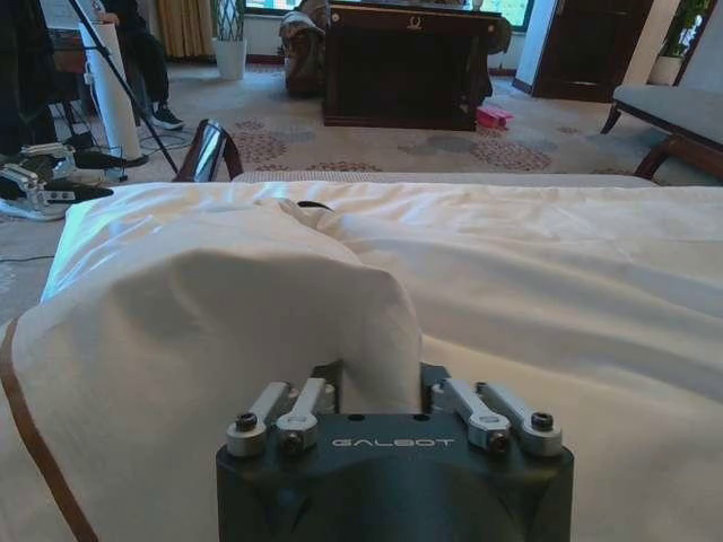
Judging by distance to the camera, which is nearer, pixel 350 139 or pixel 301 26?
pixel 350 139

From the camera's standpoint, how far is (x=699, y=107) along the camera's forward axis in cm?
292.2

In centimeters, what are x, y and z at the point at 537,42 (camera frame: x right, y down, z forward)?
(180.8, -229.3, 435.8)

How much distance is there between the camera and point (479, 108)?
11.668 feet

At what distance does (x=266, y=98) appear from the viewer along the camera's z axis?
384.7cm

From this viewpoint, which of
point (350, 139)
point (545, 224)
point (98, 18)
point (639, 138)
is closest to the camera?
point (545, 224)

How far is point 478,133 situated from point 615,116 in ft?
3.754

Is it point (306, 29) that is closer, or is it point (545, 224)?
point (545, 224)

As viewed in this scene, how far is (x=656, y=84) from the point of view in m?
4.720

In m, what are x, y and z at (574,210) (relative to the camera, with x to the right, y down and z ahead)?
(0.452, -0.128, 0.907)

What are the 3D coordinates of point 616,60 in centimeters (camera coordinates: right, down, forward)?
(257.7, -209.9, 432.3)

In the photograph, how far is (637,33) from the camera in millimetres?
4171

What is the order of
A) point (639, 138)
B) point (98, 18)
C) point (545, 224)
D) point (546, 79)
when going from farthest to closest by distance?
point (546, 79) → point (639, 138) → point (98, 18) → point (545, 224)

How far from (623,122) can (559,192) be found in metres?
3.668

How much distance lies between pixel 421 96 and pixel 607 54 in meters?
2.257

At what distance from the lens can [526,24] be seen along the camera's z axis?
464.0 cm

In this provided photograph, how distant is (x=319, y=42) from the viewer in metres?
3.645

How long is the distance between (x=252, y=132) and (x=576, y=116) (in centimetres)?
290.5

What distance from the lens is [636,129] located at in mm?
3745

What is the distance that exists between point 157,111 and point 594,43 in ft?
13.264

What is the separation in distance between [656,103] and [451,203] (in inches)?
121.63

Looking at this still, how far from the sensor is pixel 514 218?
85.0cm

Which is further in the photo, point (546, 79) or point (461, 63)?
point (546, 79)
